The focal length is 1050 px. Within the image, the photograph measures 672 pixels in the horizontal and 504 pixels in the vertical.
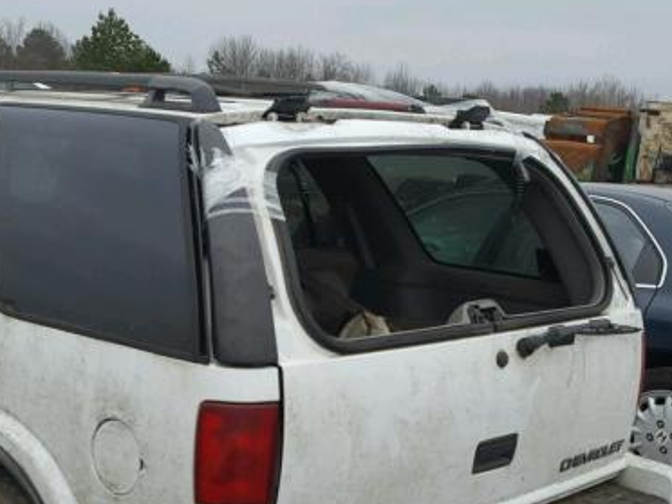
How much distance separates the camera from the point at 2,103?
9.82 feet

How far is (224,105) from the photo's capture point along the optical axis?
283 centimetres

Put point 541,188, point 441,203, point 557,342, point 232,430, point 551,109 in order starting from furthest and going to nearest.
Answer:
point 551,109 → point 441,203 → point 541,188 → point 557,342 → point 232,430

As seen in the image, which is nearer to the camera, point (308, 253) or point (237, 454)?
point (237, 454)

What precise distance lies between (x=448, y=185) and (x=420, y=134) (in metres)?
1.30

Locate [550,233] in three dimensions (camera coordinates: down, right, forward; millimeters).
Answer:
(-61, 728, 3591)

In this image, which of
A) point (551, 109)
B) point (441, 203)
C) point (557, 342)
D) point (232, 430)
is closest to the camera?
point (232, 430)

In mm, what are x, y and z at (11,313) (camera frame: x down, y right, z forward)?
(158, -834, 2701)

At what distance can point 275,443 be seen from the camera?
2289mm

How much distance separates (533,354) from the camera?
2.89 meters

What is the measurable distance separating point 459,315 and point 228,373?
95 cm

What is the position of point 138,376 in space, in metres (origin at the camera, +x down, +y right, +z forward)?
(0.28, -0.45, 2.37)

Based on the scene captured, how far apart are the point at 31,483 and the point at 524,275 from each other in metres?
1.96

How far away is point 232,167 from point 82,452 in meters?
0.76

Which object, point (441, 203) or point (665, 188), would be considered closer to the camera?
point (441, 203)

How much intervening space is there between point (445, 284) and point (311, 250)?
0.54 metres

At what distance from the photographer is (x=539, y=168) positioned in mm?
3438

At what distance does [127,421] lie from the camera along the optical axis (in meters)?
2.38

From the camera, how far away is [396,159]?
3933 millimetres

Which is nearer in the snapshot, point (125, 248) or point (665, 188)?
point (125, 248)

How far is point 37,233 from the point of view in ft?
8.94

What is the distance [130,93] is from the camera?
349 centimetres

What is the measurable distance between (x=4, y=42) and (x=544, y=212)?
61.6 metres
